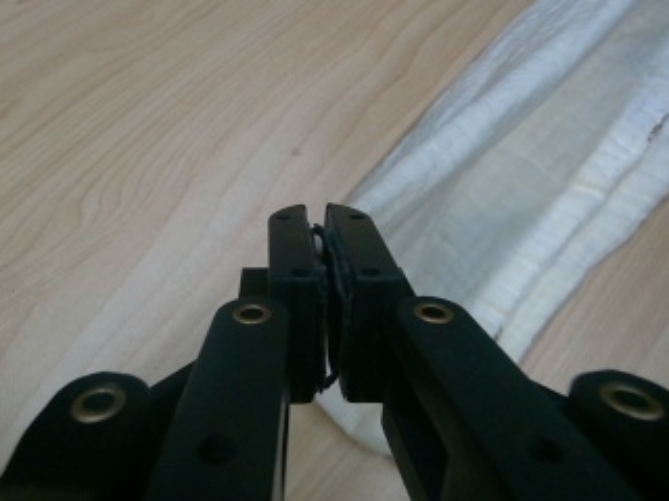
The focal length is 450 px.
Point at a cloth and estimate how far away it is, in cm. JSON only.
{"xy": [552, 157], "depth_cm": 19.7}
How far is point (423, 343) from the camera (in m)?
0.068
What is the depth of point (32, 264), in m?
0.178
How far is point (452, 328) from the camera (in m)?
0.071
